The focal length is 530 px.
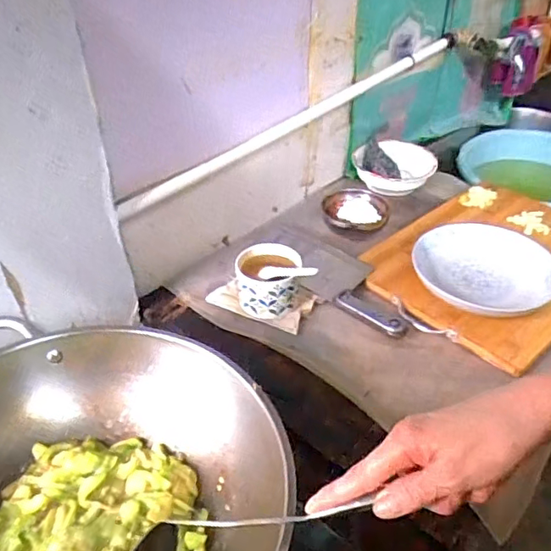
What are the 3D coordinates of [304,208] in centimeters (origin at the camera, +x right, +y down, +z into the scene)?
(5.2, -11.9, 94.7)

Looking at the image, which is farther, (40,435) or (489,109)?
(489,109)

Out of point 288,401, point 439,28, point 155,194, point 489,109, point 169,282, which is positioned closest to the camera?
point 288,401

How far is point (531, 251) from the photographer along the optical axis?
779mm

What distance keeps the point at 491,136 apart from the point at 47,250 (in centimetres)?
106.3

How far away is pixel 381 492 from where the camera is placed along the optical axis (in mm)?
354

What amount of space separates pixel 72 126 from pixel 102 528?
39.8 centimetres

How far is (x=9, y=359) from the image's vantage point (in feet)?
1.741

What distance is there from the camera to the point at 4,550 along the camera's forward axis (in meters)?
0.446

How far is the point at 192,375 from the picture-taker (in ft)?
1.782

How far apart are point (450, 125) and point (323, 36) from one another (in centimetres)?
49.6

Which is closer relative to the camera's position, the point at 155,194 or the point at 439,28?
the point at 155,194

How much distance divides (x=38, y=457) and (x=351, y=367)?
36.3 cm

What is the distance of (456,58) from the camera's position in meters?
1.101

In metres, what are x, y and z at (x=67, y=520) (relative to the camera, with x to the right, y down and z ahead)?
(-0.183, 0.215, 0.467)

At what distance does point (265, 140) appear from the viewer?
0.830 m

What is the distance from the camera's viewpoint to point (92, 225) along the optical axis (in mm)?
635

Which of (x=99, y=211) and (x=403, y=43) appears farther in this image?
(x=403, y=43)

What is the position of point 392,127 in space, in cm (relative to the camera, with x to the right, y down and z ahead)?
(23.1, -29.2, 105.6)

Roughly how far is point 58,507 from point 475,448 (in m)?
0.363

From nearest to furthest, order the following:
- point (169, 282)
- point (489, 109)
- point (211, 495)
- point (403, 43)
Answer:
point (211, 495)
point (169, 282)
point (403, 43)
point (489, 109)

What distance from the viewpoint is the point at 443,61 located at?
1075mm

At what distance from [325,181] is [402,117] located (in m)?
0.202
